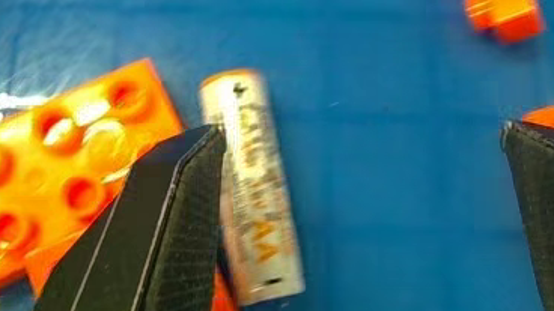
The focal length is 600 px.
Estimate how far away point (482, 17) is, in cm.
14.5
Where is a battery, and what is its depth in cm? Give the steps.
Position in the image: (250, 185)
Opposite edges: (229, 72), (272, 299)
Apparent size = √((272 − 229)² + (299 − 72)²) = 231 px
Actual size ≈ 5.0 cm
Distance = focal length × actual size / apparent size = 600 × 5.0 / 231 = 13.0 cm
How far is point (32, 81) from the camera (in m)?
0.141
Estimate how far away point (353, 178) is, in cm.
13.7
